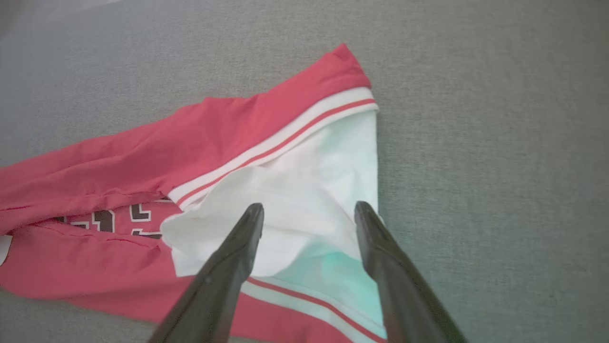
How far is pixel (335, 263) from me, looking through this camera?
143 mm.

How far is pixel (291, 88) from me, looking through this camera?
175 mm.

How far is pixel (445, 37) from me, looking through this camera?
188 mm.

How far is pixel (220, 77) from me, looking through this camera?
212 mm.

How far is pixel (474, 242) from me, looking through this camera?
148 mm.

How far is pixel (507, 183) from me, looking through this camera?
152 mm.

